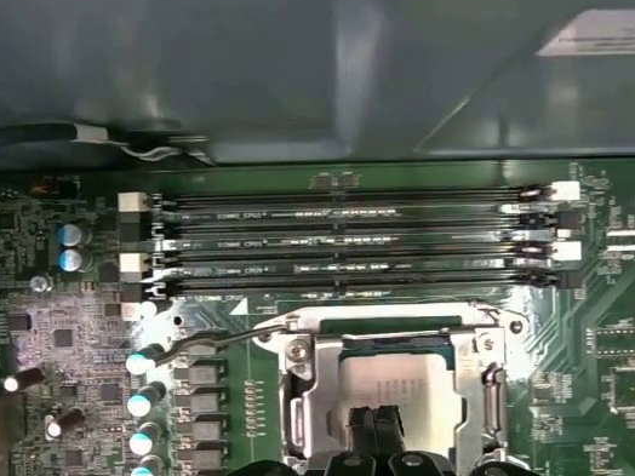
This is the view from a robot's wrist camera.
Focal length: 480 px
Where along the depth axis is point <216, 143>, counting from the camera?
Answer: About 0.159 m.
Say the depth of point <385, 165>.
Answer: About 0.178 m.
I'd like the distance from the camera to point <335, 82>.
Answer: About 0.096 m.
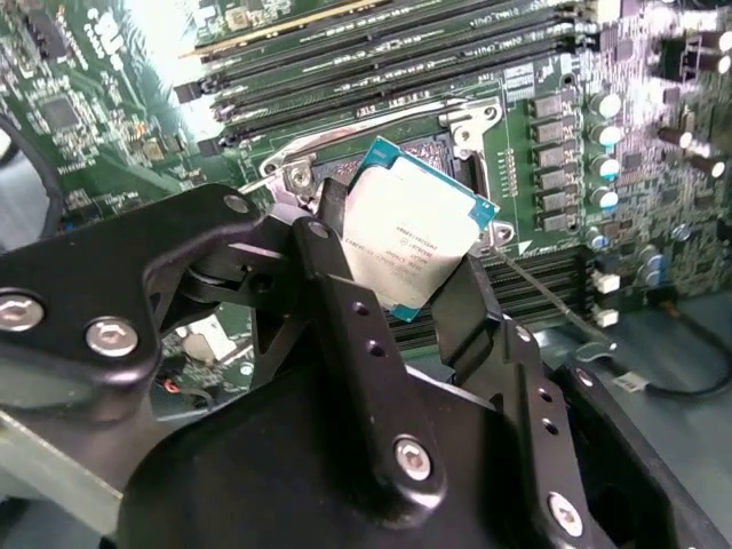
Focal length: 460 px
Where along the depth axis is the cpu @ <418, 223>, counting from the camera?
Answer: About 0.146 m.
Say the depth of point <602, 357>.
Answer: About 0.220 m.
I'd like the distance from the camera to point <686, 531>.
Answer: About 0.081 m.
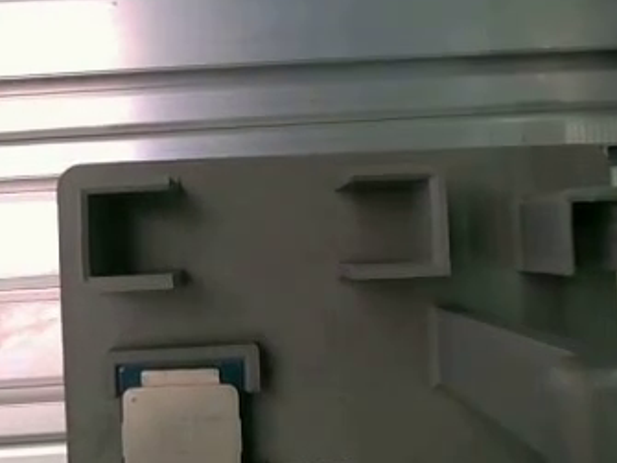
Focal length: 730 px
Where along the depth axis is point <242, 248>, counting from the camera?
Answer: About 0.282 m.
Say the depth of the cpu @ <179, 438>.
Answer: About 0.264 m.
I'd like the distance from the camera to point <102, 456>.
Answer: About 0.276 m.
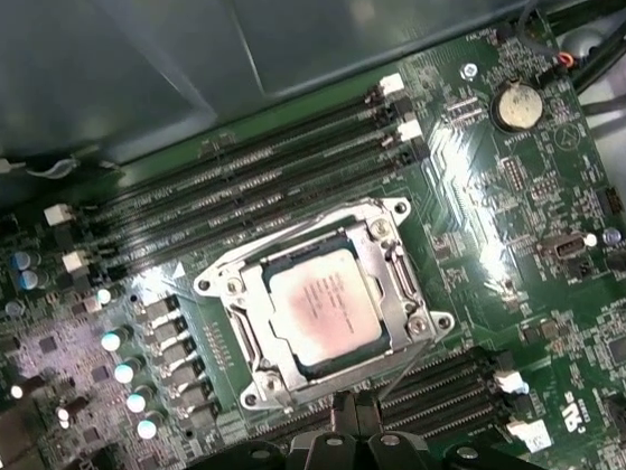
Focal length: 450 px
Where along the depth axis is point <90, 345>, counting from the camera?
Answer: About 0.202 m.
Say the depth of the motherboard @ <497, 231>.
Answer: About 0.202 m.
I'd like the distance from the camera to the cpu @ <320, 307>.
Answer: About 0.194 m.
